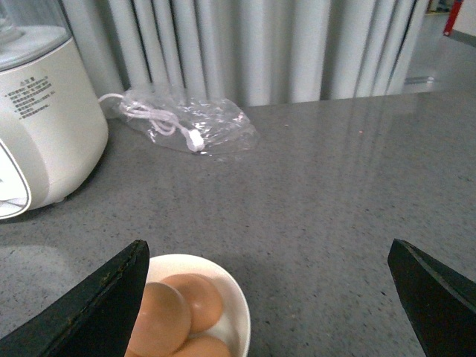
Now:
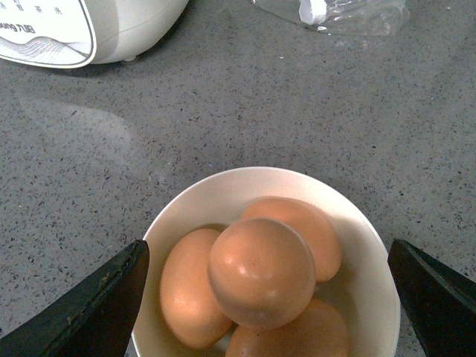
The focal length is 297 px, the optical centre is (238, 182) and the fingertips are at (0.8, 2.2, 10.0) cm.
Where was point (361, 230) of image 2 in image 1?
[230, 286]
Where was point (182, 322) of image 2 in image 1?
out of view
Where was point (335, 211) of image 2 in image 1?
[214, 275]
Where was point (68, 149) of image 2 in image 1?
[8, 283]
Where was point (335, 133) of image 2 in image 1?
[220, 222]
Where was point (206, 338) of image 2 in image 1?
out of view
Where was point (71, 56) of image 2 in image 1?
[10, 209]
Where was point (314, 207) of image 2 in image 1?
[200, 275]
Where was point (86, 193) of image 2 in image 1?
[26, 314]
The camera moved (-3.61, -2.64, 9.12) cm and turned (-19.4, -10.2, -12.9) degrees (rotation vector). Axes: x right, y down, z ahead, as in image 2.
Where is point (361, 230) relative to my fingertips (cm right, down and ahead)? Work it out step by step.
Match in image 1: (230, 286)
Lens distortion: small
Without the rotation = (230, 286) rotated by (19.4, 10.2, 12.9) degrees = (271, 184)
Parallax in x = 271 - 361 = -90 px
Pixels from centre = 271 - 238 = 33 px
Depth = (focal length * move right - pixels from centre * move ahead) / parallax = (297 * (-3.61) - 33 * 9.12) / (-90) = (-1072.17 - 300.96) / (-90) = -1373.13 / (-90) = 15.3 cm
Right of the camera = (x - centre x) * depth / focal length = (361 - 238) * 15.3 / 297 = 6.3 cm
Down from the camera = (y - centre y) * depth / focal length = (230 - 182) * 15.3 / 297 = 2.5 cm
From the fingertips = (right, down, depth) - fingertips = (6.3, 2.5, 15.3) - (0.8, 2.2, 10.0) = (5.5, 0.3, 5.3) cm
Would closing now pinch that exact spot? no
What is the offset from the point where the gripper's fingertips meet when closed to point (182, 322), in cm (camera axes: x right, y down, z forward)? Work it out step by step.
Match in image 1: out of view, so can't triangulate
Depth by eye ≈ 13.0 cm
Right of the camera = (x - centre x) * depth / focal length = (182 - 238) * 13.0 / 297 = -2.5 cm
Down from the camera = (y - centre y) * depth / focal length = (322 - 182) * 13.0 / 297 = 6.1 cm
From the fingertips = (right, down, depth) - fingertips = (-2.5, 6.1, 13.0) - (0.8, 2.2, 10.0) = (-3.3, 3.9, 3.0) cm
Would closing now pinch that exact spot? no
